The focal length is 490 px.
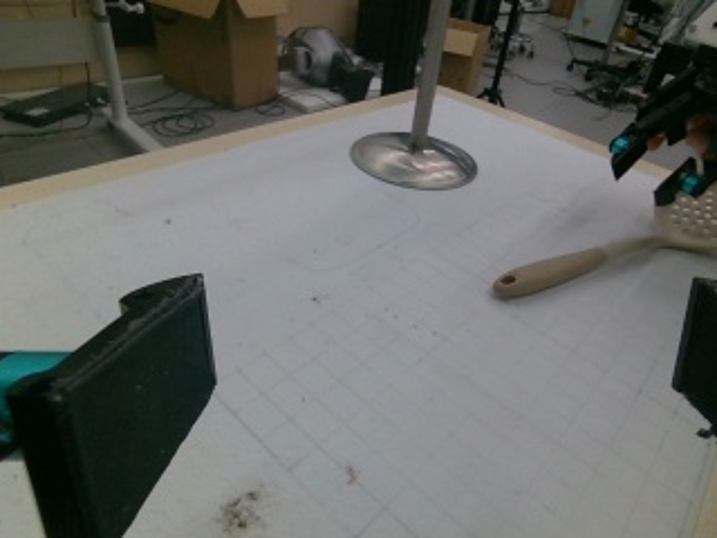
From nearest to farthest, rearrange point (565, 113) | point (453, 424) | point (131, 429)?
1. point (131, 429)
2. point (453, 424)
3. point (565, 113)

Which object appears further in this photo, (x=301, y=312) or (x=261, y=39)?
(x=261, y=39)

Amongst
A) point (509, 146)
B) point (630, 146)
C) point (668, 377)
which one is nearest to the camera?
point (668, 377)

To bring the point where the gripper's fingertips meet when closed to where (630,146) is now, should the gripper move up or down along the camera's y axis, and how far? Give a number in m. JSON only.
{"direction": "up", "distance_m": 0.115}

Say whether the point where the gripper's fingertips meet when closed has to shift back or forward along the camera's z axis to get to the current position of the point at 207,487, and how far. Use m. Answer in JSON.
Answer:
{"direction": "forward", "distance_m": 0.127}

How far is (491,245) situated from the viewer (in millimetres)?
437

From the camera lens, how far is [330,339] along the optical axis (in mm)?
325

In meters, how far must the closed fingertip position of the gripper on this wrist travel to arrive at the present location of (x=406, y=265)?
0.289

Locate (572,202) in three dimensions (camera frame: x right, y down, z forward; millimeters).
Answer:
(239, -74, 525)

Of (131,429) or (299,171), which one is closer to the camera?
(131,429)

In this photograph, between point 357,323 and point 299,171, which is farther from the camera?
point 299,171

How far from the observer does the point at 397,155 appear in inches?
21.93

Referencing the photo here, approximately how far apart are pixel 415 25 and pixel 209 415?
1663 mm

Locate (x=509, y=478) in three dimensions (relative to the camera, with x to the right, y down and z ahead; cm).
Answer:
(8.1, 11.2, 25.4)

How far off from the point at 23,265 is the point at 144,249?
7.7 cm

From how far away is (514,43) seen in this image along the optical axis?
345.6 cm

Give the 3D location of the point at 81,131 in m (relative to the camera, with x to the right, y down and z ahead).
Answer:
(-1.057, -0.530, 1.940)

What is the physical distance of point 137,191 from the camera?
17.76 inches

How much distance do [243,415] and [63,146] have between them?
1.920 metres

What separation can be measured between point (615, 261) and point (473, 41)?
236.8 cm

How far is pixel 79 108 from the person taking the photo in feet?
6.576

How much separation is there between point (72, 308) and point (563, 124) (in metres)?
2.777

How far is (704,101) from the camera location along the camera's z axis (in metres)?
0.376

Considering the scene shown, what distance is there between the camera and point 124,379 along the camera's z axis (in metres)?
0.064

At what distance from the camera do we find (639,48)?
11.152 feet

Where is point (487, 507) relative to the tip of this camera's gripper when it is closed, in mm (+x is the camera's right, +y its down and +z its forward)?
(47, 113, 128)

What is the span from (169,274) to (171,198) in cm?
11.2
